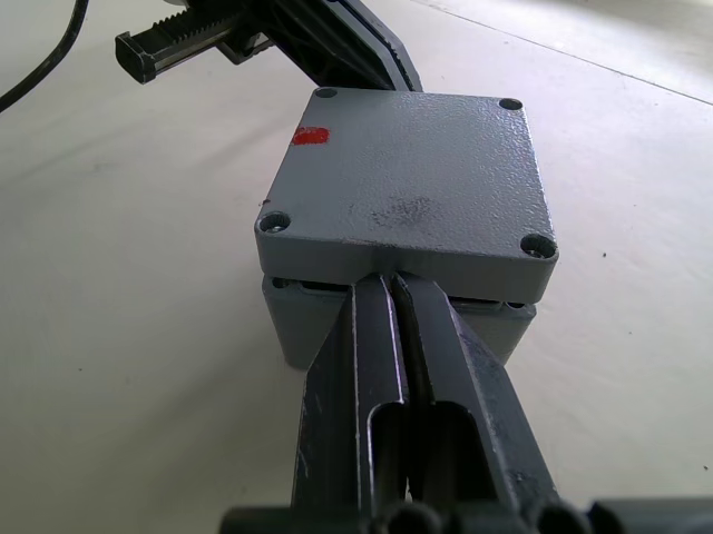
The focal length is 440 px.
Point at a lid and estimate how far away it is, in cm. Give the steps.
Position in the image: (407, 177)
Endpoints: (276, 176), (545, 204)
Size in the image = √((545 − 276)² + (204 − 176)²) = 270 px
Real size ≈ 6.7 cm
Depth = focal length × real size / size in the image = 440 × 6.7 / 270 = 10.9 cm
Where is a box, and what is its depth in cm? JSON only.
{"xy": [292, 324], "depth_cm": 11.6}
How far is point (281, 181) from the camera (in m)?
0.111
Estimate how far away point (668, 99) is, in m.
0.254
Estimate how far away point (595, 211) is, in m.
0.191
